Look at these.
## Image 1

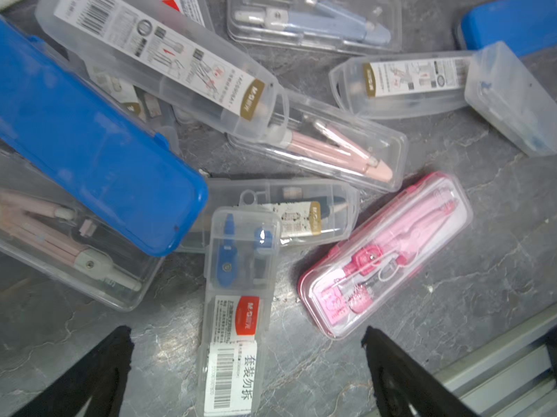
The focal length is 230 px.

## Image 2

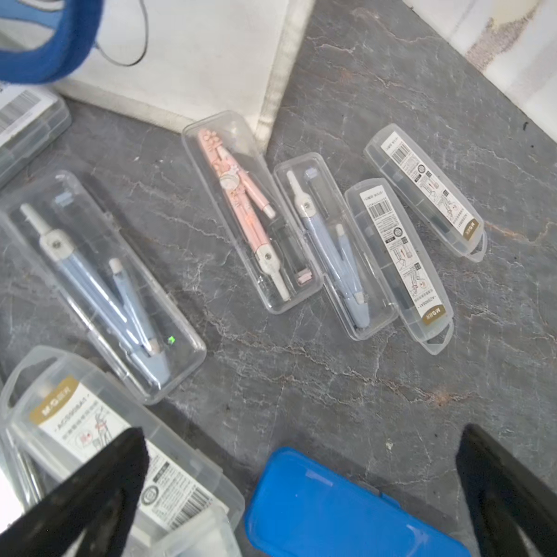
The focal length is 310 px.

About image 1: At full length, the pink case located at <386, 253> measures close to 0.158 m.
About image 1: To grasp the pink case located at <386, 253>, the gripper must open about 0.053 m.
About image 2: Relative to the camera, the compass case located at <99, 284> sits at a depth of 0.195 m.
